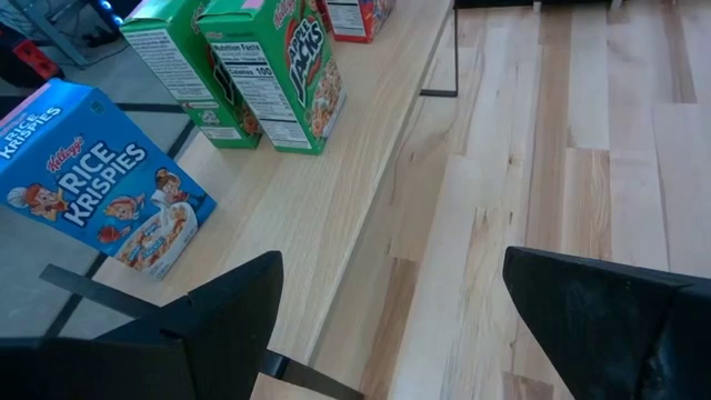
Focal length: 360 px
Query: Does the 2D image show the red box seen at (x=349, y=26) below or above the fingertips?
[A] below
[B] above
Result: B
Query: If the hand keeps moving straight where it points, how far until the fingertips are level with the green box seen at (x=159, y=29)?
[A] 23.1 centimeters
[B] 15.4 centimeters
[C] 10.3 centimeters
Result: B
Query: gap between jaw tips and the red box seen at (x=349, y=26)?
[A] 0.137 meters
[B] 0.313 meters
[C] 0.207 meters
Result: B
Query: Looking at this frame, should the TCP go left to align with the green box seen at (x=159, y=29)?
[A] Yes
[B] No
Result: A
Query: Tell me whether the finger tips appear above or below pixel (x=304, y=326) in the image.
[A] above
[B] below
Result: A
